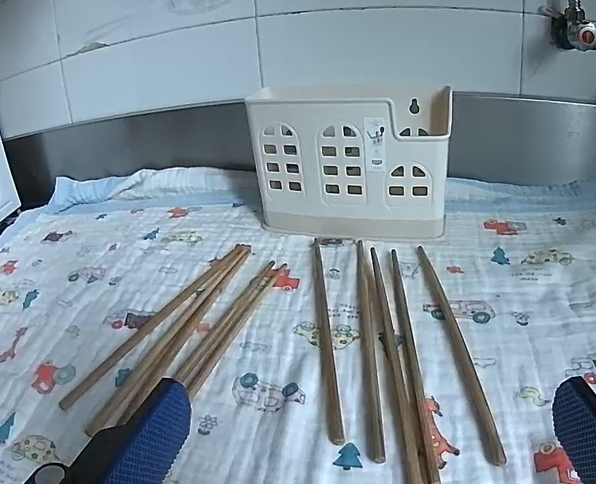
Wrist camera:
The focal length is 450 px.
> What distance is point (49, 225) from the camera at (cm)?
About 57.5 centimeters.
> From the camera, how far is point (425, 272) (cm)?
Around 38.0 centimeters.
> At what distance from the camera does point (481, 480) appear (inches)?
8.0 inches or so.
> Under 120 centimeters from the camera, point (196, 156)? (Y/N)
Y.
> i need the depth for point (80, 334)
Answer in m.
Around 0.360 meters.
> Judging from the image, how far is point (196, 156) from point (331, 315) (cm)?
roughly 35.1 centimeters
